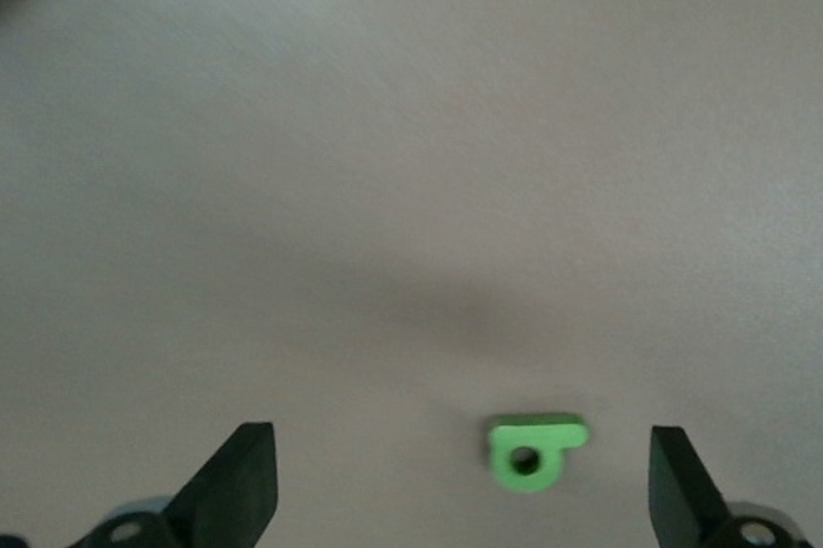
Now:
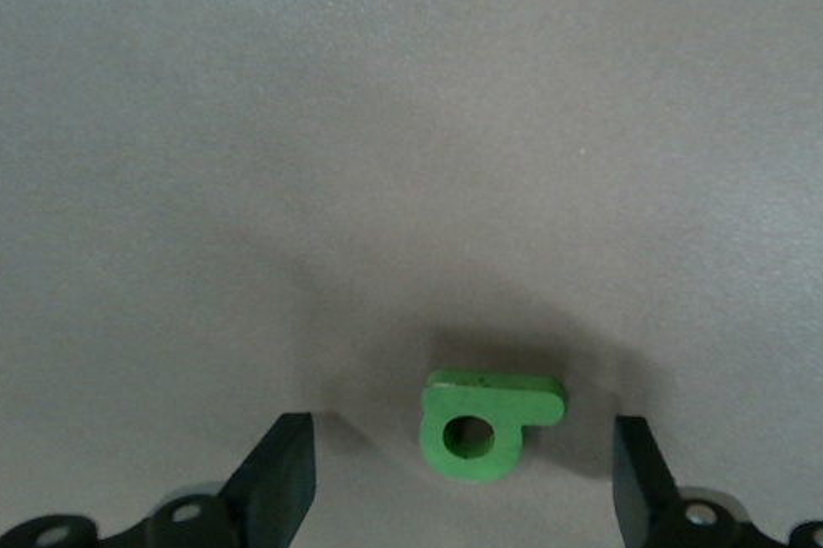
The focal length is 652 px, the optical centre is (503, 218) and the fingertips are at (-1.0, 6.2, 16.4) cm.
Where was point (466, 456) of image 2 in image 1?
[525, 474]
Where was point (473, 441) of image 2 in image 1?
[527, 461]
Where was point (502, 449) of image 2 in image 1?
[549, 466]
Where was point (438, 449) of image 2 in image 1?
[506, 472]
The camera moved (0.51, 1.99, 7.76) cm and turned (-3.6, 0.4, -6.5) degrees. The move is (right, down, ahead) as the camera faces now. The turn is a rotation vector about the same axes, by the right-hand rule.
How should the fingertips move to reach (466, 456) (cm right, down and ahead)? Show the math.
In image 1: (525, 474)
Lens distortion: small
With the camera's turn undone = (525, 474) rotated by (3.6, -0.4, 6.5) degrees = (494, 428)
Shift in x = 494 - 466 = 28 px
Pixels from centre = 494 - 503 = -9 px
Depth = (focal length * move right - pixels from centre * move ahead) / shift = (652 * 0.51 - (-9) * 7.76) / 28 = (332.52 - (-69.84)) / 28 = 402.36 / 28 = 14.4 cm
Right of the camera = (x - centre x) * depth / focal length = (466 - 503) * 14.4 / 652 = -0.8 cm
Down from the camera = (y - centre y) * depth / focal length = (456 - 218) * 14.4 / 652 = 5.3 cm
Offset = (right, down, depth) - fingertips = (-0.8, 5.3, 14.4) - (-1.0, 6.2, 16.4) = (0.2, -0.9, -2.0) cm
Between the fingers? maybe
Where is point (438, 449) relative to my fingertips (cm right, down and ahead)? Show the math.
In image 1: (506, 472)
Lens distortion: small
With the camera's turn undone = (506, 472) rotated by (3.6, -0.4, 6.5) degrees = (476, 424)
Shift in x = 476 - 438 = 38 px
Pixels from centre = 476 - 503 = -27 px
Depth = (focal length * move right - pixels from centre * move ahead) / shift = (652 * 0.51 - (-27) * 7.76) / 38 = (332.52 - (-209.52)) / 38 = 542.04 / 38 = 14.3 cm
Right of the camera = (x - centre x) * depth / focal length = (438 - 503) * 14.3 / 652 = -1.4 cm
Down from the camera = (y - centre y) * depth / focal length = (449 - 218) * 14.3 / 652 = 5.1 cm
Offset = (right, down, depth) - fingertips = (-1.4, 5.1, 14.3) - (-1.0, 6.2, 16.4) = (-0.4, -1.1, -2.1) cm
Between the fingers? maybe
